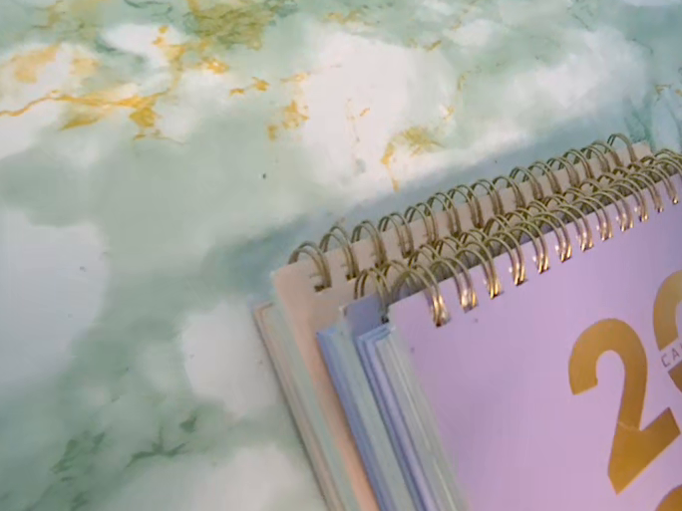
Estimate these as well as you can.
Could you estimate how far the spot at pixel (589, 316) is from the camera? Roughly 16.2 cm from the viewpoint.
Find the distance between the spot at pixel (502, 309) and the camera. Roughly 15.2 cm.
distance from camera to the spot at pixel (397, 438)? Looks like 13.5 cm.
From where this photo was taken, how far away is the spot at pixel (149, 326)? It's 16.2 cm away.
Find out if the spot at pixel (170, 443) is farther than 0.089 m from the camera Yes
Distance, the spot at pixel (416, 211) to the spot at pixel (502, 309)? I'd say 4.7 cm.
